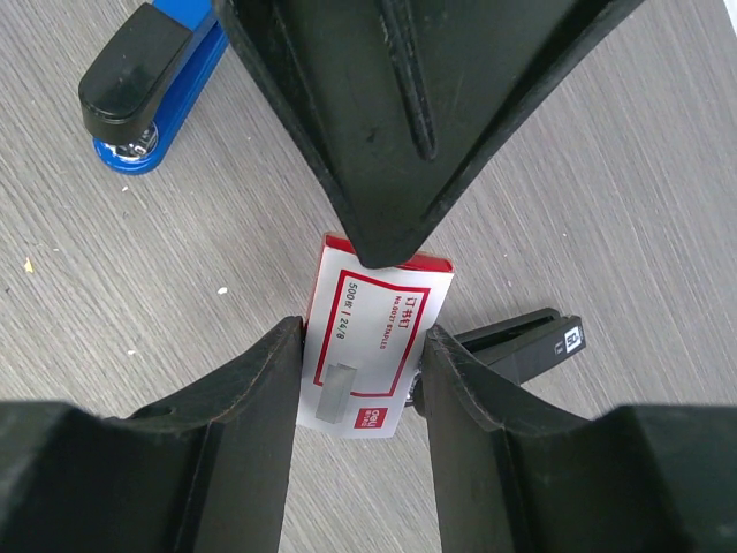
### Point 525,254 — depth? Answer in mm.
The z-distance from the camera to point 525,254 is 345 mm.

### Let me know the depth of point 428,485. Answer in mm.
The estimated depth of point 428,485 from the camera is 321 mm.

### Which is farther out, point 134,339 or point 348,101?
In this photo, of point 134,339 and point 348,101, the more distant one is point 134,339.

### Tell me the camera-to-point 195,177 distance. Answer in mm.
The z-distance from the camera to point 195,177 is 271 mm.

